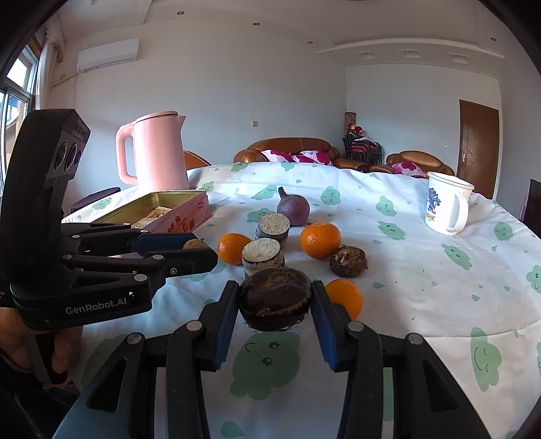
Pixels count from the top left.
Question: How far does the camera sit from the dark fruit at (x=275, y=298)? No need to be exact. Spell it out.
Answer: Ninety-nine millimetres.

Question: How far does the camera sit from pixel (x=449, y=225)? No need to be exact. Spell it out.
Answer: Two hundred sixty-two millimetres.

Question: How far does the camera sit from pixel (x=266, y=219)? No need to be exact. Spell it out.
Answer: Two hundred forty-seven millimetres.

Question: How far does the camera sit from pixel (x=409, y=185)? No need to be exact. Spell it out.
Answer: Three hundred eighty-six millimetres.

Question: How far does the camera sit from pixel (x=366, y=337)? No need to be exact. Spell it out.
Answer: Sixty-seven millimetres.

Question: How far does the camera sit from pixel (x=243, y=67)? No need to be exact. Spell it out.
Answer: Two thousand three hundred forty-one millimetres.

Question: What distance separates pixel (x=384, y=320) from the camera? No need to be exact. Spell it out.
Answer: One hundred forty-three millimetres.

